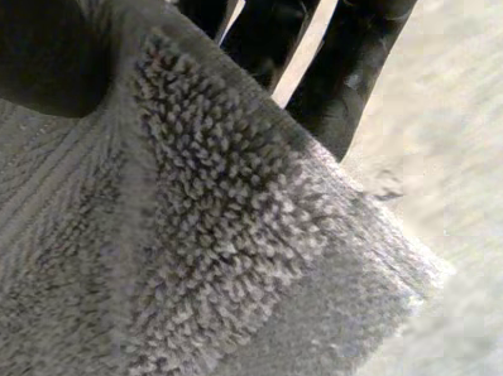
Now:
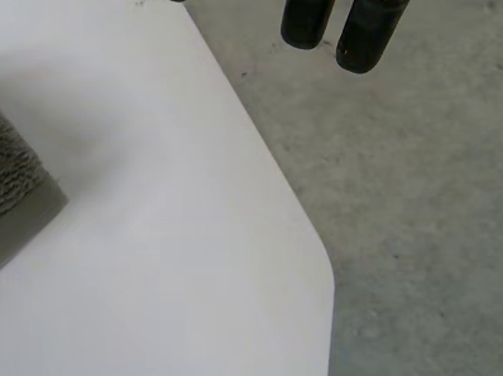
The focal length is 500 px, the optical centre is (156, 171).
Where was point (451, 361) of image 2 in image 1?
out of view
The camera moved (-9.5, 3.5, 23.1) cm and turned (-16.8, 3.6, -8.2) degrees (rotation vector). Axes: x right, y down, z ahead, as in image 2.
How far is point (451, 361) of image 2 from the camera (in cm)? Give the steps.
Match in image 1: out of view, so can't triangulate
Depth by eye ≈ 58.7 cm
